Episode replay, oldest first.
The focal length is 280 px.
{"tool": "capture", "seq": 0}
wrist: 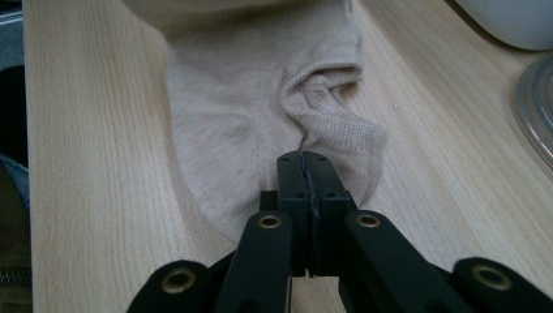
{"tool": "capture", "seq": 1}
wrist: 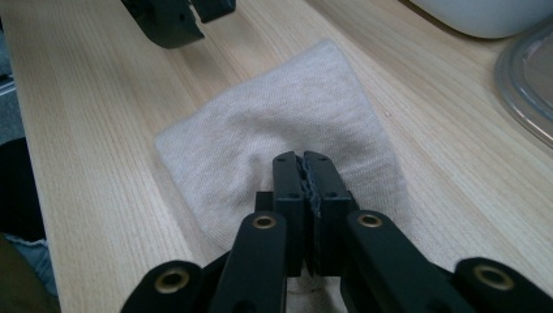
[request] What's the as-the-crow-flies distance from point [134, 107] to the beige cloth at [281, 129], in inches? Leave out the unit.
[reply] 3.7
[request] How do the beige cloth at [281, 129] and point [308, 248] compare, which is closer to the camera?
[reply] point [308, 248]
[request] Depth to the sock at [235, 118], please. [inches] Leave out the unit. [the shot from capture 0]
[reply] 4.5
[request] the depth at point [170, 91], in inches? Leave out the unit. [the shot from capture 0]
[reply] 5.0
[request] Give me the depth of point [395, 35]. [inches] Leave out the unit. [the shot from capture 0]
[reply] 5.9
